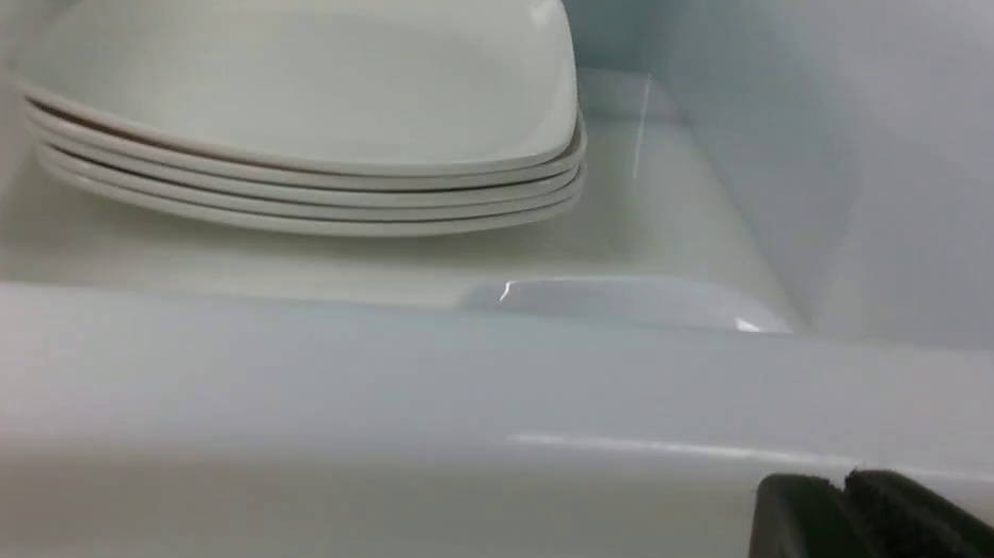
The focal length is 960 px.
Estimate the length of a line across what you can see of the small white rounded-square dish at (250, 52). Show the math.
Physical span ~ 23.9 cm
Edges: (54, 24), (577, 98)
Span in pixels = sqrt((577 - 54)**2 + (98 - 24)**2) = 528 px
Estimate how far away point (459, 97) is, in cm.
48.8
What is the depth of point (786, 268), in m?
0.42
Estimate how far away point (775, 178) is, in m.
0.44
